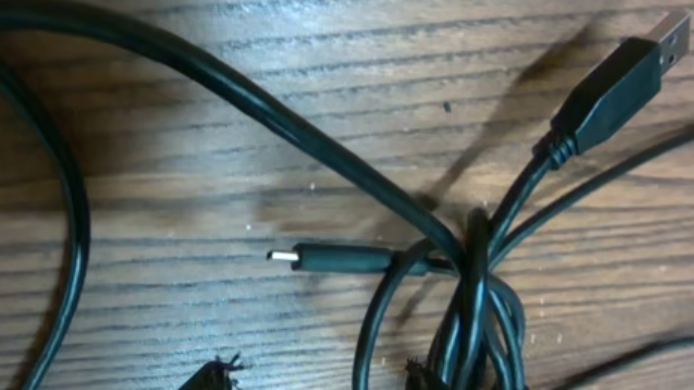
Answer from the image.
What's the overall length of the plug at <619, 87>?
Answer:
5.3 centimeters
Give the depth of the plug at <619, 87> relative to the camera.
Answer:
12.2 centimeters
